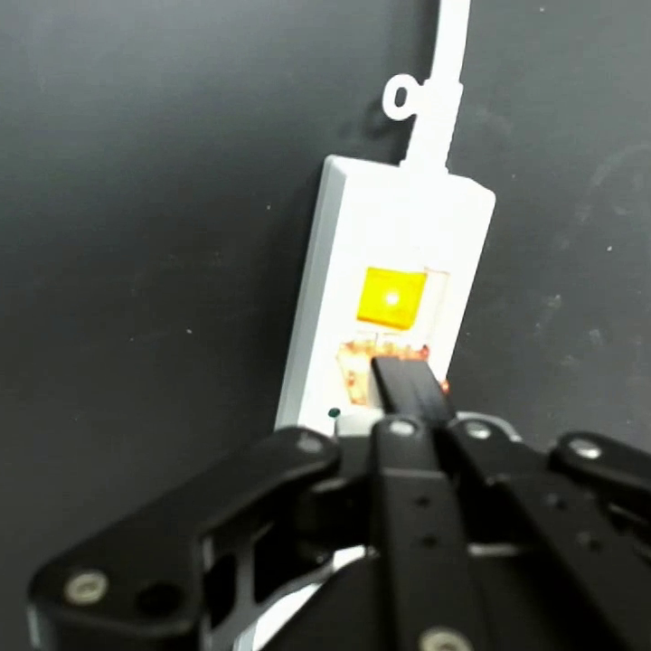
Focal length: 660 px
From where the picture was taken, the yellow lit switch near (392, 297) is about 23 cm away.
A grasp on the yellow lit switch near (392, 297) requires a jaw opening of about 2 cm.
